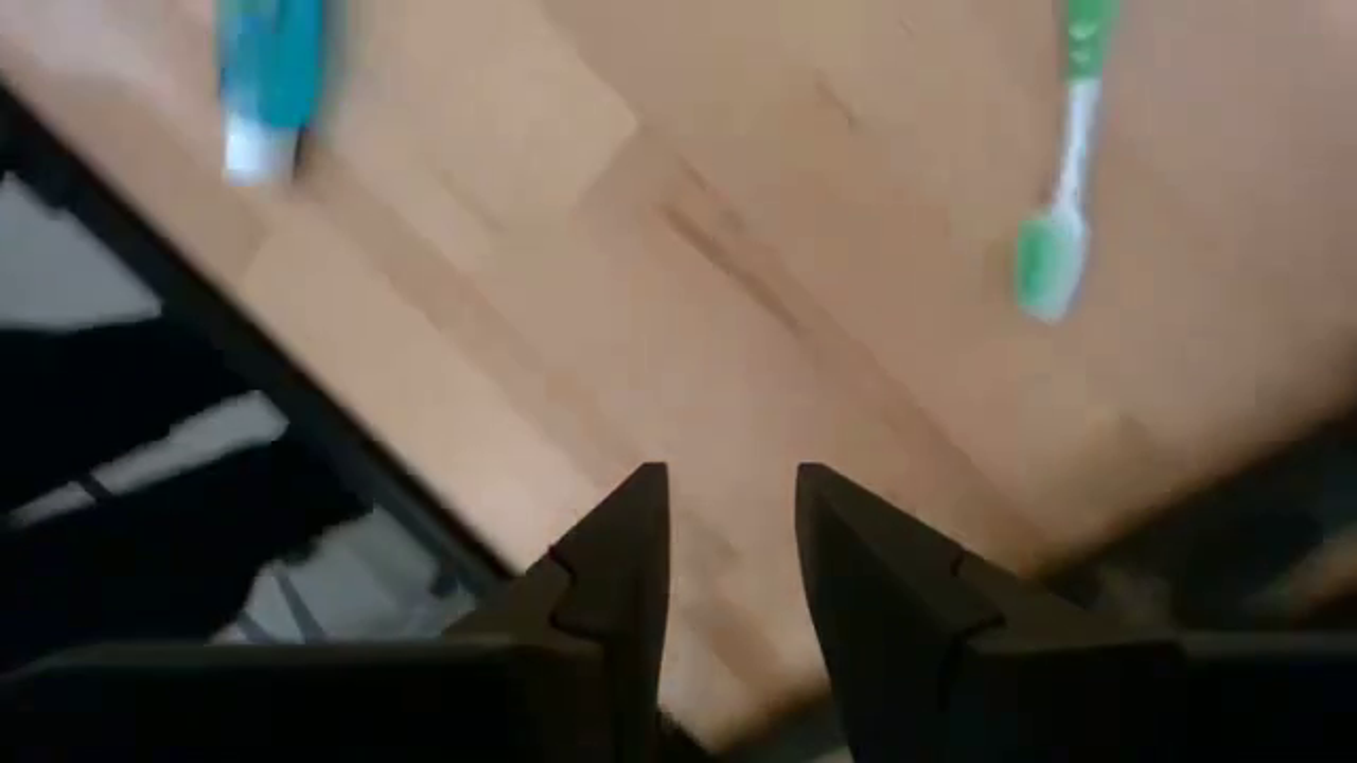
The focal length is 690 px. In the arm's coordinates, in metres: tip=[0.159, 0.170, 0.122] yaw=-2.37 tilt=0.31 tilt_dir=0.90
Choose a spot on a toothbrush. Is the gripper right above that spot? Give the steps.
Toothbrush: pixel (1052, 240)
Spot straight below the gripper: (832, 279)
Gap right in the image: about 0.062 m
Gap up in the image: about 0.018 m
Image right, in the arm's axes = (cos(yaw), sin(yaw)) = (cos(-2.37), sin(-2.37)) = (-0.717, -0.697)
Image up, in the arm's axes = (-sin(yaw), cos(yaw)) = (0.697, -0.717)
Move = gap right * image right + gap up * image up = 0.062 * (-0.717, -0.697) + 0.018 * (0.697, -0.717) = (-0.032, -0.056) m
New position = tip + move = (0.159, 0.170) + (-0.032, -0.056) = (0.127, 0.114) m
Distance to move = sqrt((-0.032)^2 + (-0.056)^2) = 0.064 m
Lined up (within 0.02 m)? 0.064 >= 0.02, so no
